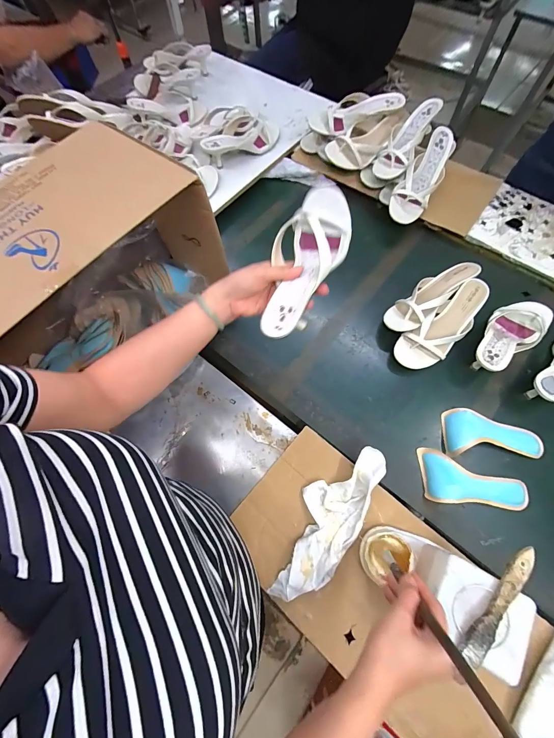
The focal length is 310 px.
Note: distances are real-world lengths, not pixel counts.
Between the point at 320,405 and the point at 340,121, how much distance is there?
0.780m

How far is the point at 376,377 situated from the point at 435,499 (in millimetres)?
244

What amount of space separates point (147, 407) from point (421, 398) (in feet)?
1.799

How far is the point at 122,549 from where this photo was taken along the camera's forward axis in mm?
212

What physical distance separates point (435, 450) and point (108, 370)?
0.553 meters

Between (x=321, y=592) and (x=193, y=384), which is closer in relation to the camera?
(x=321, y=592)

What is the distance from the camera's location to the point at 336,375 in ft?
2.099

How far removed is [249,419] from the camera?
1.936 ft

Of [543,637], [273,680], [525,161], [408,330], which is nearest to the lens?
[543,637]

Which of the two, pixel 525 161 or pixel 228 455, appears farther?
pixel 525 161

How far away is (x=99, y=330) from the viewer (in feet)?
1.749

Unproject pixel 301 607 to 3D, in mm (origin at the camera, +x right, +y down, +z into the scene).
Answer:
(38, 376, 483)

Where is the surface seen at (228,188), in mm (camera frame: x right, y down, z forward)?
(-138, -519, 881)

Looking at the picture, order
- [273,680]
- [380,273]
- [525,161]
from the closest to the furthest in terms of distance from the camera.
[380,273] → [525,161] → [273,680]

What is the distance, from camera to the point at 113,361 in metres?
0.384

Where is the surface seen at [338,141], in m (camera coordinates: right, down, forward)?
(0.163, -0.605, 0.816)

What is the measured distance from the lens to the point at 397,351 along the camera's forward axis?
2.115 feet

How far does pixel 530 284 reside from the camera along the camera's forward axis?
0.728m

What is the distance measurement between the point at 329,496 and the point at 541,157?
3.760ft

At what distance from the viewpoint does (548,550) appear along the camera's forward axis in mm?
510

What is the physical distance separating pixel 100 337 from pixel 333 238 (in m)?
0.419

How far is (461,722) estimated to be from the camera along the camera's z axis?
0.420 meters

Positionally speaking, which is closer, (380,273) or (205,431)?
(205,431)
